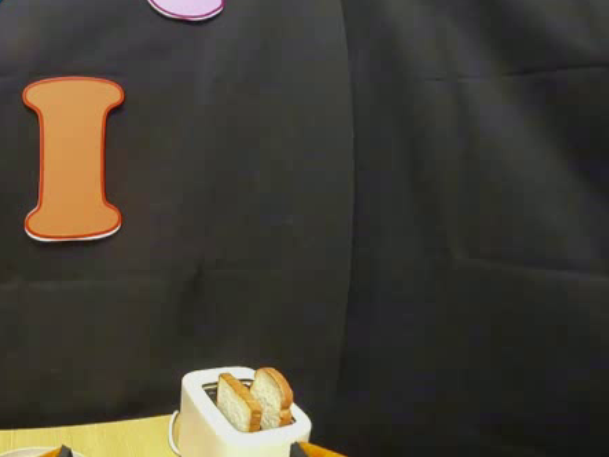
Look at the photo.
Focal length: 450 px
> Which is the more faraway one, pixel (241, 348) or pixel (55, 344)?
pixel (241, 348)
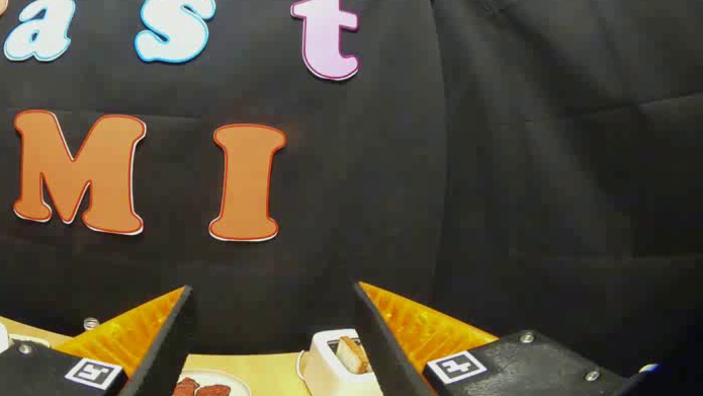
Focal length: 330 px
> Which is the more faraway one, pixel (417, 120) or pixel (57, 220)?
pixel (417, 120)
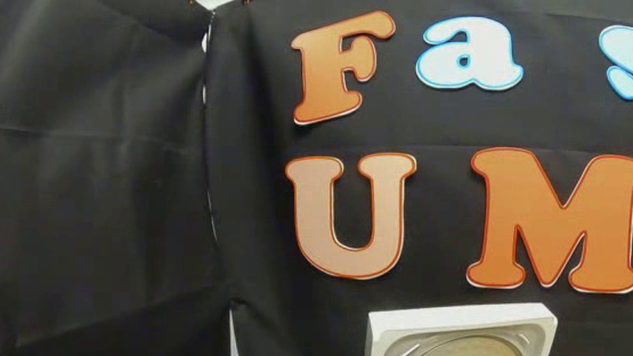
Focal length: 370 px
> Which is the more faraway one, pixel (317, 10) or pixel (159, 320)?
pixel (317, 10)
